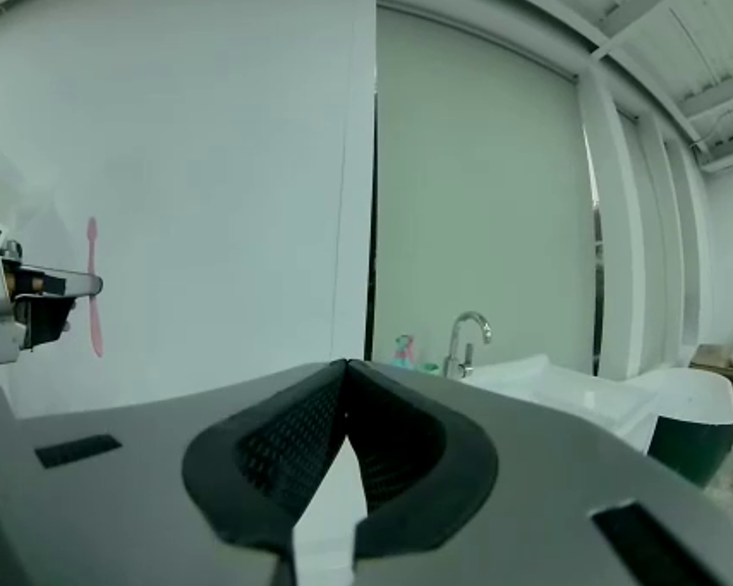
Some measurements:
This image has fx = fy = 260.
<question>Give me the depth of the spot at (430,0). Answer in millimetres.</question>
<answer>819 millimetres.</answer>
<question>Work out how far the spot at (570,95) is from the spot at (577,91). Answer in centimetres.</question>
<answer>13 centimetres.</answer>
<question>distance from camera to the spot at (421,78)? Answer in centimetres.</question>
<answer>95 centimetres.</answer>
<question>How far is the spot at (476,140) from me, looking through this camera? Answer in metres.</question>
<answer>1.04 metres.</answer>
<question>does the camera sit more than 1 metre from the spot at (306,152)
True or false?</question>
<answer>False.</answer>
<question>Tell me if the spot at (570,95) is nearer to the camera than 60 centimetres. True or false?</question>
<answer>False.</answer>
